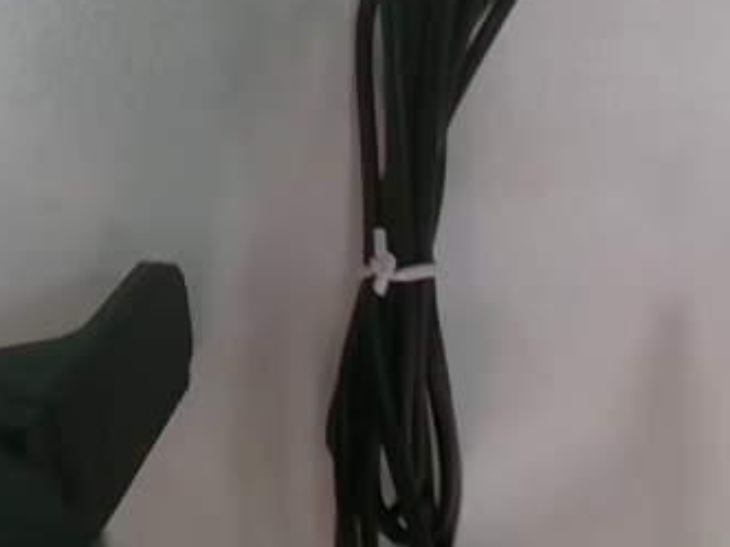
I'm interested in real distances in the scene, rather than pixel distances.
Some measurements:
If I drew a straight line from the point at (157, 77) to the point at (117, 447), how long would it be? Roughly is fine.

7 cm

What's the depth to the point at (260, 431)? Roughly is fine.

17 cm

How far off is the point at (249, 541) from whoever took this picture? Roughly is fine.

17 cm

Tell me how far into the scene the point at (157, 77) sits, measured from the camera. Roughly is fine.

17 cm

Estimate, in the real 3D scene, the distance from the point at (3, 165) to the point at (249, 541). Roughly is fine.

8 cm

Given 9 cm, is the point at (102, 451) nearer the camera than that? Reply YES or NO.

NO

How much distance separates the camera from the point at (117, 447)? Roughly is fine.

12 cm

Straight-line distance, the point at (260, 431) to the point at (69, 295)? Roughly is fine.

4 cm

